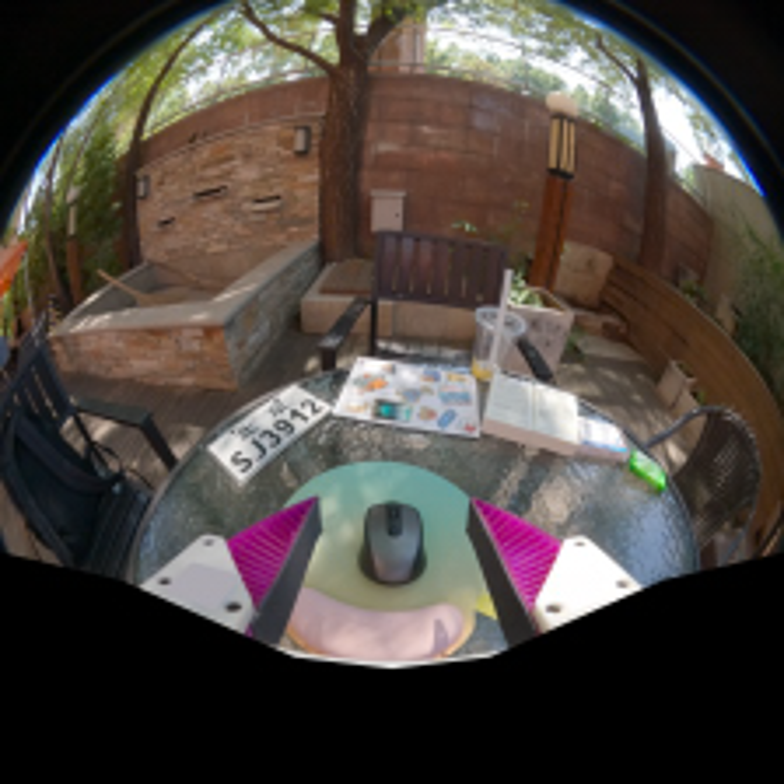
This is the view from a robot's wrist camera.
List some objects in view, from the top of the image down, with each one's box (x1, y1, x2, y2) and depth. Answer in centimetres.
black metal chair: [318, 231, 553, 382], 103.1 cm
stone planter: [504, 287, 574, 374], 153.5 cm
clear plastic cup: [472, 308, 525, 382], 49.3 cm
sticker sheet: [332, 357, 480, 438], 47.7 cm
white book: [483, 371, 581, 455], 41.9 cm
white license plate: [210, 385, 332, 483], 39.5 cm
white book: [578, 416, 630, 462], 39.5 cm
green mouse pad: [287, 462, 486, 623], 25.9 cm
black computer mouse: [360, 500, 427, 584], 24.6 cm

